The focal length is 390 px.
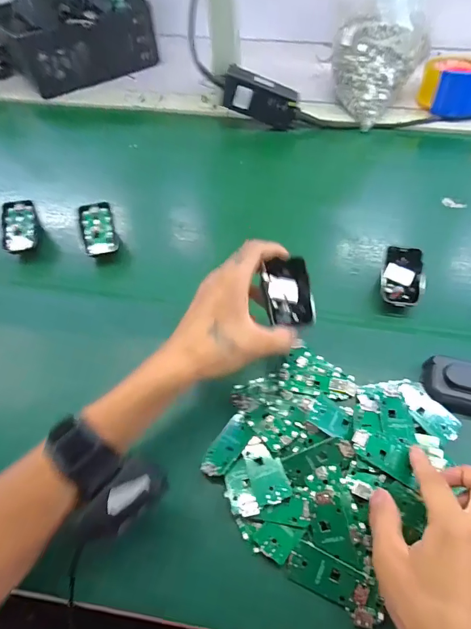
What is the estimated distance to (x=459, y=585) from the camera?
0.222 m

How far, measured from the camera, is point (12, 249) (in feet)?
1.636

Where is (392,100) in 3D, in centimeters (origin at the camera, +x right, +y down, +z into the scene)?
(25.5, -34.1, 65.3)

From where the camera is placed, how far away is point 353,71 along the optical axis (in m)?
0.640

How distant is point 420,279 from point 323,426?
216 millimetres

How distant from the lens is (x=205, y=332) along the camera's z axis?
30.8 cm

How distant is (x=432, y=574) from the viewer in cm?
22.9

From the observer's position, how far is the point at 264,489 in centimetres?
32.0

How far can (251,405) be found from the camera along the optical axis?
1.218ft

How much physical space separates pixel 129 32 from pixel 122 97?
0.404 feet

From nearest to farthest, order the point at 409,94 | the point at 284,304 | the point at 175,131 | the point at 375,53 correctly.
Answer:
the point at 284,304 → the point at 375,53 → the point at 409,94 → the point at 175,131

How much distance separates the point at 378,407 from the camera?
0.353 metres

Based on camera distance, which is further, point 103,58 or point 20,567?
point 103,58

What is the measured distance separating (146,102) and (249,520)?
719 mm

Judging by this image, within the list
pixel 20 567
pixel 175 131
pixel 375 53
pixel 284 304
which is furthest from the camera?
pixel 175 131

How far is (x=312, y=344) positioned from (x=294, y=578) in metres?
0.317

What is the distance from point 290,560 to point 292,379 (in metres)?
0.160

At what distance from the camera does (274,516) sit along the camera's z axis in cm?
31.2

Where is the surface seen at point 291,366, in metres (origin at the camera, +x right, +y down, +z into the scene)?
(0.057, 0.055, 0.386)

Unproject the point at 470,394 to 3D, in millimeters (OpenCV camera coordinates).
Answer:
(226, 77, 358)

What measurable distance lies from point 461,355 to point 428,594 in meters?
0.284

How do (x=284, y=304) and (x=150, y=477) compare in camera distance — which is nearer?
(x=150, y=477)
